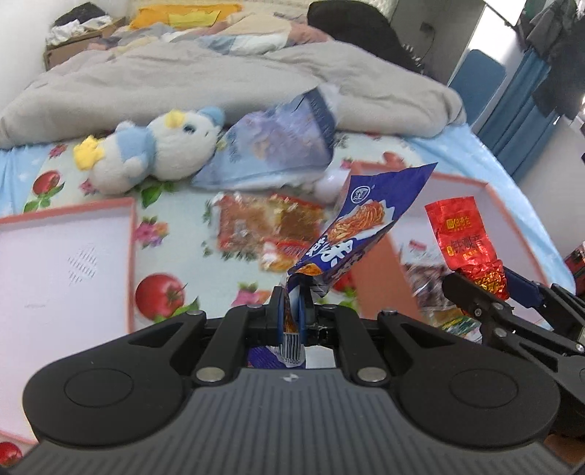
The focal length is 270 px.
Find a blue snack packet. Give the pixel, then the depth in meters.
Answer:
[362, 227], 0.129 meters

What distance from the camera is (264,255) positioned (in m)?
0.39

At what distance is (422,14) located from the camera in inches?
56.74

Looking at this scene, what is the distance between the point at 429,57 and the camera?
5.411 ft

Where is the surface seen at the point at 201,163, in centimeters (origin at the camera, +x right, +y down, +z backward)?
(-14.6, -10.5, -41.3)

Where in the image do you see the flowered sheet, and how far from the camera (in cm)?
(176, 234), 37.8 cm

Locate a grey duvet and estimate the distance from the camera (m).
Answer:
[205, 77], 0.553 m

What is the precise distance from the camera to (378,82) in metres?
0.76

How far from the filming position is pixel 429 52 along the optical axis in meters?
1.64

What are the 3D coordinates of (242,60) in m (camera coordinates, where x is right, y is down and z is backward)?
(-0.146, -0.493, -0.680)

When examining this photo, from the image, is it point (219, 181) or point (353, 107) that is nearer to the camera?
point (219, 181)

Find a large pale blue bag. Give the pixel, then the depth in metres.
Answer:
(278, 146), 0.425 metres

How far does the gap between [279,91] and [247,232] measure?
35.0 centimetres

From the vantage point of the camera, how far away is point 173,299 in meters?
0.32

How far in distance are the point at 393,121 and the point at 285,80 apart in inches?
11.92

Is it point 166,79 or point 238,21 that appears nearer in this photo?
point 166,79

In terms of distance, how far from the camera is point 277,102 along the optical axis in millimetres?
541

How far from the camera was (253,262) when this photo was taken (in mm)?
379

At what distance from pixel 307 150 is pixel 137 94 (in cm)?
39.0

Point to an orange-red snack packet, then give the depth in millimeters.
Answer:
(267, 227), 414 millimeters

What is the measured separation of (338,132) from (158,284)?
51.9 centimetres

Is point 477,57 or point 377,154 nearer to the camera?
point 377,154
